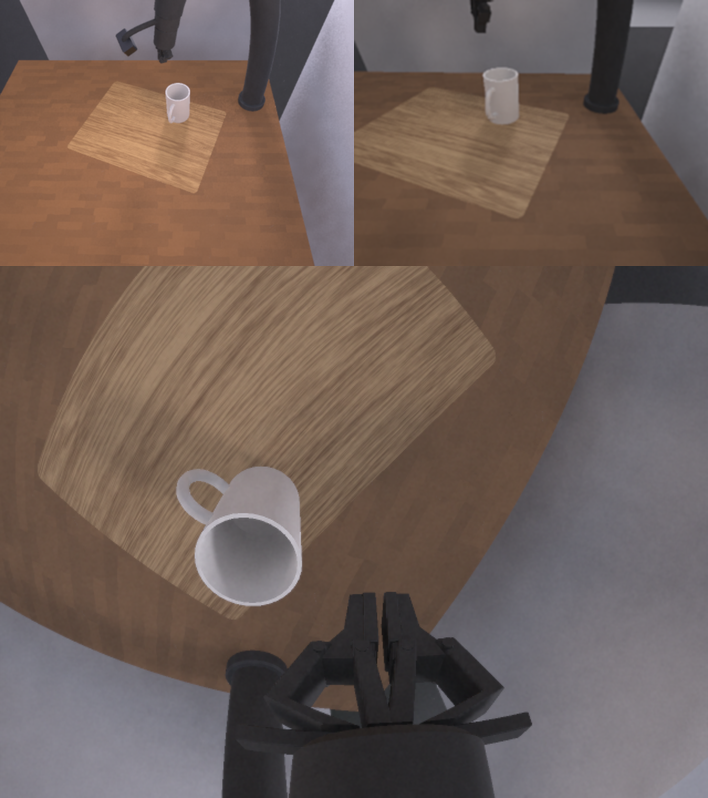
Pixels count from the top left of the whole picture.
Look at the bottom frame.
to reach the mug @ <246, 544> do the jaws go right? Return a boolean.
false

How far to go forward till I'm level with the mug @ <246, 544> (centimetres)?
13.5 cm or so.

